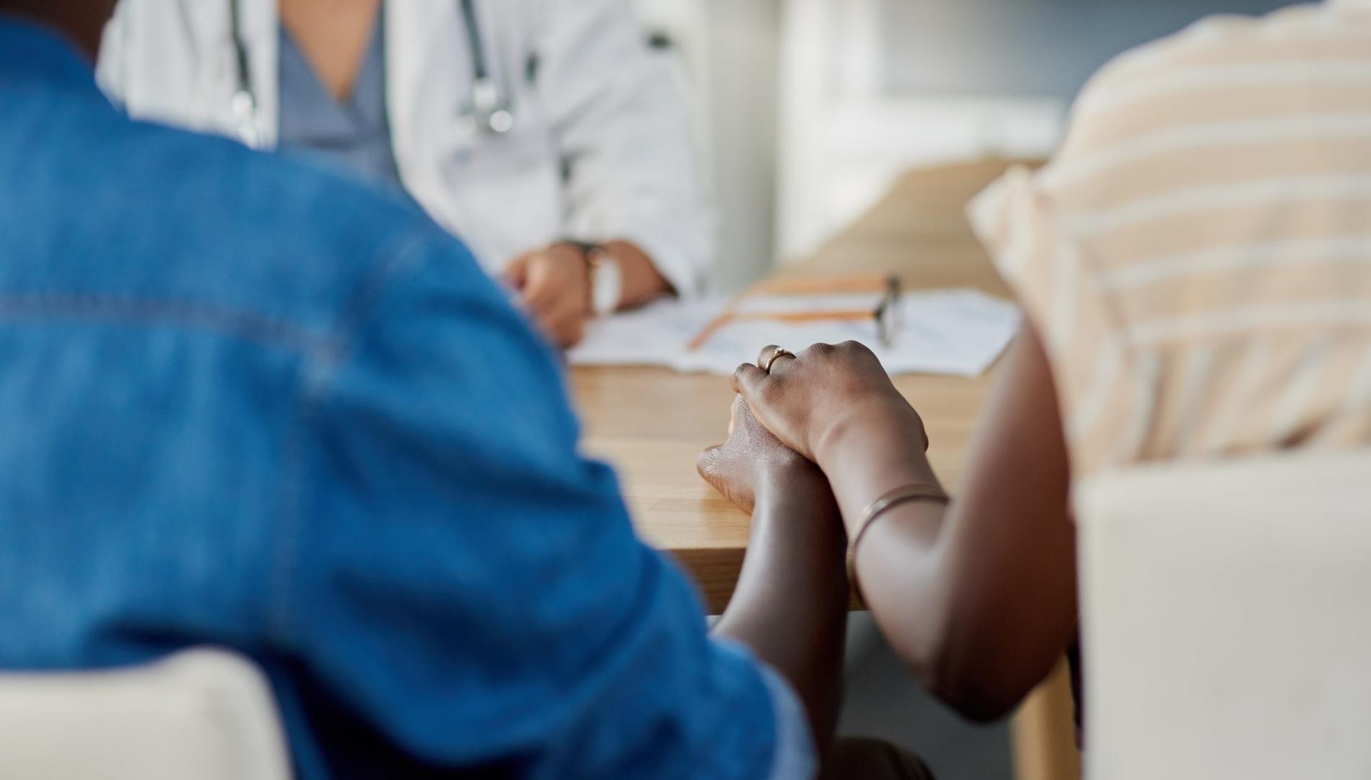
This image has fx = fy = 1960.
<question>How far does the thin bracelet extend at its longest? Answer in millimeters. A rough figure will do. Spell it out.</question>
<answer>sixty millimetres</answer>
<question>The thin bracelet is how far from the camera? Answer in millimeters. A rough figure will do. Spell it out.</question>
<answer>one thousand one hundred nine millimetres</answer>
